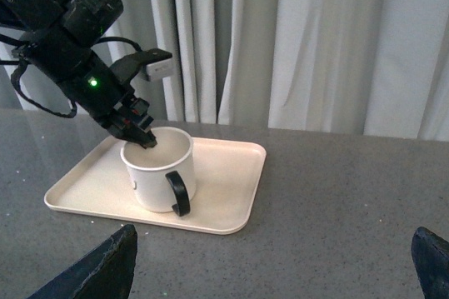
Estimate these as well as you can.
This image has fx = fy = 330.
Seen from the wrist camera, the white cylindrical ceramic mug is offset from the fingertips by 11.9 cm to the left.
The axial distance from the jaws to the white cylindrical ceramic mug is 28.2 cm.
